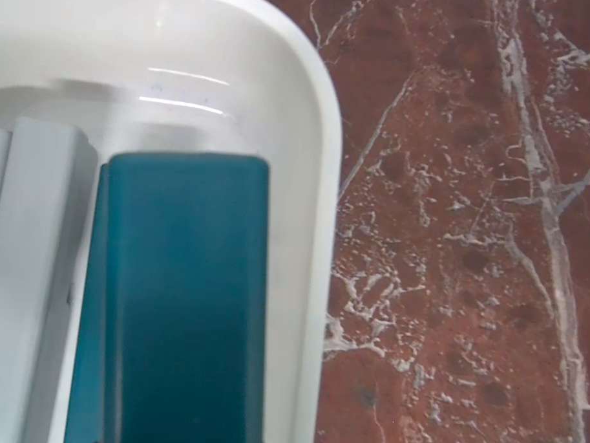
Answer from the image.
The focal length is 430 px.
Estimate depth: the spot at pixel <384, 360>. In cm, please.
It's roughly 20.9 cm from the lens.
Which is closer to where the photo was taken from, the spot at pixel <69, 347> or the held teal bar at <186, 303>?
The held teal bar at <186, 303> is the nearer one.
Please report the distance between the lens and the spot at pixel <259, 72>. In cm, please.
The camera is 17.3 cm from the spot at pixel <259, 72>.
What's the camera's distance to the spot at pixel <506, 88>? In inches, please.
About 9.4 in from the camera.
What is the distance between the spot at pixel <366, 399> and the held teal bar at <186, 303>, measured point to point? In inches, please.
They're about 6.1 in apart.
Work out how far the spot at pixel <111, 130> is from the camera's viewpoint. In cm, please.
I'd say 19.1 cm.
